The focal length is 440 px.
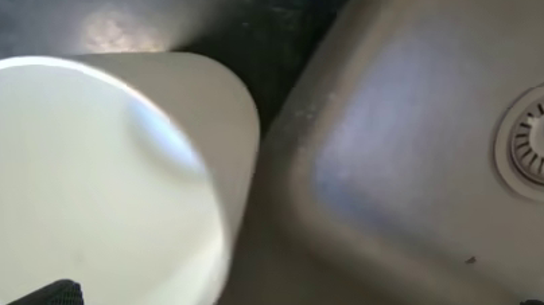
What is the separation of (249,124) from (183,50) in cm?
4.4

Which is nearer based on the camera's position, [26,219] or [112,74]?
[112,74]

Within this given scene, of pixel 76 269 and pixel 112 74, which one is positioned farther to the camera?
pixel 76 269

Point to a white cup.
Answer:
(84, 238)

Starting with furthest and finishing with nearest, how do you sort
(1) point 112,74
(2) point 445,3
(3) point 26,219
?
(2) point 445,3 > (3) point 26,219 > (1) point 112,74

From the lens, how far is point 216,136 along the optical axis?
0.12m

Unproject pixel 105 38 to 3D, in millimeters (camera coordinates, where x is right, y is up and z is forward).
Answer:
(-65, 45, 178)

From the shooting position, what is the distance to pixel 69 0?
0.17m

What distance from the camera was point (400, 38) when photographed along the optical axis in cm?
16.7

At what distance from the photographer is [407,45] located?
0.17 metres

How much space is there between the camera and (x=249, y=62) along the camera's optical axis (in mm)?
174

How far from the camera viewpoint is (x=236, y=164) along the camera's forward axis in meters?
0.12

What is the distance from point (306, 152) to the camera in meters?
0.19

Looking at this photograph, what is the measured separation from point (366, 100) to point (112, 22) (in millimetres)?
104

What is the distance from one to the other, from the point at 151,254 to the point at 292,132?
7.4 centimetres

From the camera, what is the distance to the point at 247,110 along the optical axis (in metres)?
0.16

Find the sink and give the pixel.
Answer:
[434,238]

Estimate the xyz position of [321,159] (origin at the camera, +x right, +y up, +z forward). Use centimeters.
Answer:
(2.1, -0.3, 18.8)

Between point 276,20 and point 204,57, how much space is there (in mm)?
31
